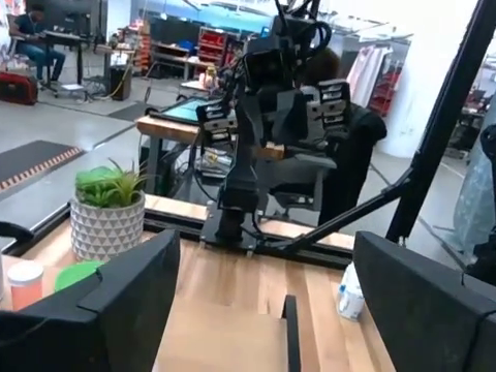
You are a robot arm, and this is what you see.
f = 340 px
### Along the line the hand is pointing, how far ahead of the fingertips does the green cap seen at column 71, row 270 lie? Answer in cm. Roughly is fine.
11

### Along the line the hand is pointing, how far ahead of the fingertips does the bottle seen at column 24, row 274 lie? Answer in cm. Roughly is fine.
14

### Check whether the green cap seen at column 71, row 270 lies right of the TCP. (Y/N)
N

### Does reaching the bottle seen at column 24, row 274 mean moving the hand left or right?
left

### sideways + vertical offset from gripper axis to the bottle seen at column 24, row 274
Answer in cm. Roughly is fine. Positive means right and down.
(-20, 11)

